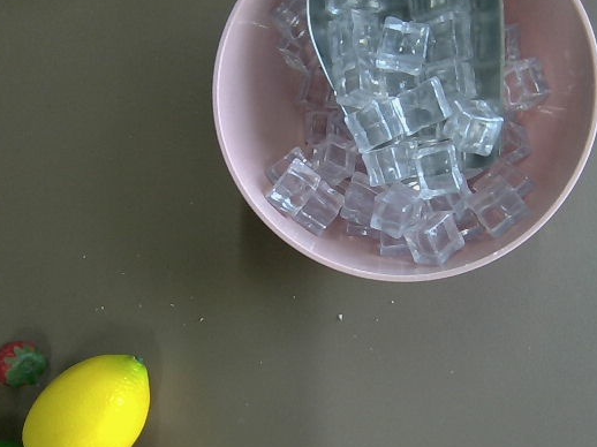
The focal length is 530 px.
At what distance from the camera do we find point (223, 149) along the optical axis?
284mm

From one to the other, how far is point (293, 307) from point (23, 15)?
296mm

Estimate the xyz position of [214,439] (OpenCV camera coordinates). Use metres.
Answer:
(-0.059, 0.153, 0.374)

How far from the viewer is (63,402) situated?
329mm

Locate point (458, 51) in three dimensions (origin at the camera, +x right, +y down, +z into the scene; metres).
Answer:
(0.085, -0.092, 0.283)

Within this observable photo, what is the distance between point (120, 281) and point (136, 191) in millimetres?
66

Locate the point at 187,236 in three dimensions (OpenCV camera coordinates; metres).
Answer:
(-0.080, 0.010, 0.385)

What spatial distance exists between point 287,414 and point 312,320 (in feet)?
0.222

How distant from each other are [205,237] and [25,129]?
0.158 m

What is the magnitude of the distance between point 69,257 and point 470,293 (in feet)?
0.943

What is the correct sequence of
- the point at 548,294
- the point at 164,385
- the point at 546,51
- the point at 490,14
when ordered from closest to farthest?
the point at 490,14
the point at 546,51
the point at 548,294
the point at 164,385

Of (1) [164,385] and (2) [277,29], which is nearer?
(2) [277,29]

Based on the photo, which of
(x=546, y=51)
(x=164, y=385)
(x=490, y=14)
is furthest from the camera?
(x=164, y=385)

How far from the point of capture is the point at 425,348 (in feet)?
1.185

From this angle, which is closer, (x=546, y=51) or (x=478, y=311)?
(x=546, y=51)

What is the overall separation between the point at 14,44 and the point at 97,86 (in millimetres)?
73

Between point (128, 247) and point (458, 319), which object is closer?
point (458, 319)

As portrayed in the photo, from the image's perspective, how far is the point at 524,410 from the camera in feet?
1.152

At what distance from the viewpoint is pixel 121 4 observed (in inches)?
15.78

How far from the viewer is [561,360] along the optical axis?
0.350m

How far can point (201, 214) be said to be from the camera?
385 mm

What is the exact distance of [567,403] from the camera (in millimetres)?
348

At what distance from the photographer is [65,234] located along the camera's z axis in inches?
15.58
